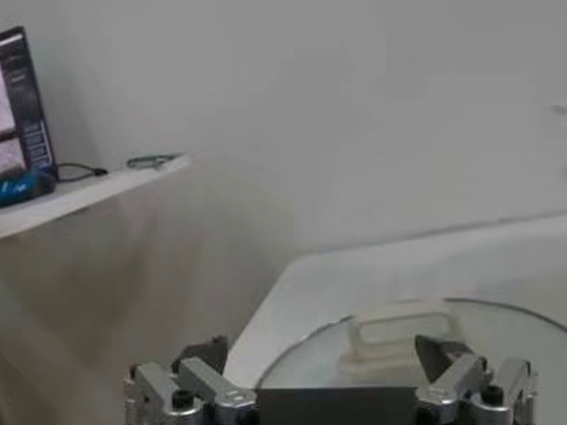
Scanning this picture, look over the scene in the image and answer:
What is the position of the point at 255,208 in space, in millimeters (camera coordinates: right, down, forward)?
(-48, -6, 808)

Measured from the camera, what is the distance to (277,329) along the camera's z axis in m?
0.541

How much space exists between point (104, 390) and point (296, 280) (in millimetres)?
613

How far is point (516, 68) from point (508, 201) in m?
0.187

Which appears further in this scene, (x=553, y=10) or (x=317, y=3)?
(x=317, y=3)

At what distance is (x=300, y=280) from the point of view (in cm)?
67.0

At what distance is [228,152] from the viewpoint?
2.612ft

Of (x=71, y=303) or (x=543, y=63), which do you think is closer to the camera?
(x=543, y=63)

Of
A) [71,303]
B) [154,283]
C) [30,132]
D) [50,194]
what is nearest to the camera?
[50,194]

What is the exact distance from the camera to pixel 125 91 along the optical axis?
823 millimetres

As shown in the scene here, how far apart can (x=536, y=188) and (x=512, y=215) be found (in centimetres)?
5.1

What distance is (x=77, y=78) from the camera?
844 mm

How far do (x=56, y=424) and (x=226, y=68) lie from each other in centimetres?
92.2

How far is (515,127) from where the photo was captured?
659 mm

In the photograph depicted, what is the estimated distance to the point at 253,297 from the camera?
2.798ft

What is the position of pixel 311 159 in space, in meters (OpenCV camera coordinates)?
(0.046, -0.084, 0.757)

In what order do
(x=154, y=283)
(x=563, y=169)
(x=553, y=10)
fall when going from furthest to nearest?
(x=154, y=283), (x=563, y=169), (x=553, y=10)

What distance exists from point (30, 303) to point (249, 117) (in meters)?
0.655

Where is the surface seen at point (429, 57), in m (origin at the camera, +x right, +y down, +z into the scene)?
(0.209, -0.220, 0.669)

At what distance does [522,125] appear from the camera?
0.655 metres

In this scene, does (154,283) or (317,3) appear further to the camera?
(154,283)

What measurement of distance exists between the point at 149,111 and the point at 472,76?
52.3 cm

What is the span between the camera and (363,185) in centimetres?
74.4
